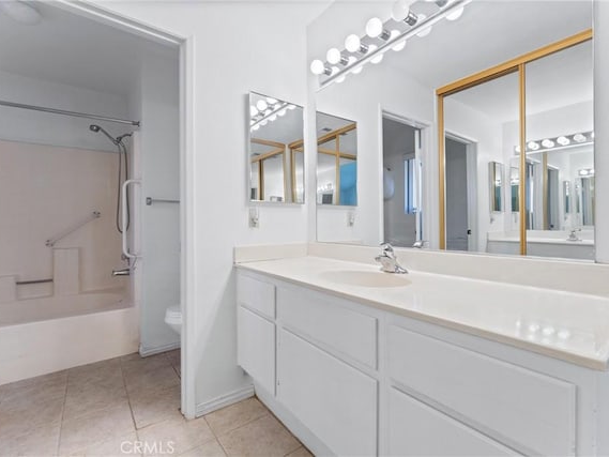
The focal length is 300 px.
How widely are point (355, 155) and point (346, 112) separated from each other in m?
0.29

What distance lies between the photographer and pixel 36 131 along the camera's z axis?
290cm

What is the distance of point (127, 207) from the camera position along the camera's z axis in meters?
2.97

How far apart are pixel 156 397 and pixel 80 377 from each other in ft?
2.17

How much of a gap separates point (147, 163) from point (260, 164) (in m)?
1.21

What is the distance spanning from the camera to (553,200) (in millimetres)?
1113

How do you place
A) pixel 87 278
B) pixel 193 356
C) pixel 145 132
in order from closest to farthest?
pixel 193 356 < pixel 145 132 < pixel 87 278

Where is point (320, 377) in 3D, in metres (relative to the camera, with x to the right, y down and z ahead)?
(0.06, 0.57, 1.16)

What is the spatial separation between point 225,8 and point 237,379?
7.04 feet

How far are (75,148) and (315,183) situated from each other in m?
2.62

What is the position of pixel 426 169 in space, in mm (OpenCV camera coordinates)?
(626, -302, 1526)

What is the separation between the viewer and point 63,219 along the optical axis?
9.97ft

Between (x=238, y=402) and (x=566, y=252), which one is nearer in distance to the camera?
(x=566, y=252)

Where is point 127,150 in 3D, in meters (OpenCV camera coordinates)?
(-1.84, -0.82, 3.16)

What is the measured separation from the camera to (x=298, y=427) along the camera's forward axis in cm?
147

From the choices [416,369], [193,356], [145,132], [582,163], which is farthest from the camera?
[145,132]

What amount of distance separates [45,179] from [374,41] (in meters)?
3.20

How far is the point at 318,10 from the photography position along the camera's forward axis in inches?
79.2

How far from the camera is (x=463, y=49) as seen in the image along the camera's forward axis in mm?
1338

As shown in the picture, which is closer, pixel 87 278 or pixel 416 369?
pixel 416 369

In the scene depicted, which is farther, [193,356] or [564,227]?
[193,356]

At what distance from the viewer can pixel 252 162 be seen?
1819 millimetres

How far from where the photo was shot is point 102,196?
3.23 metres
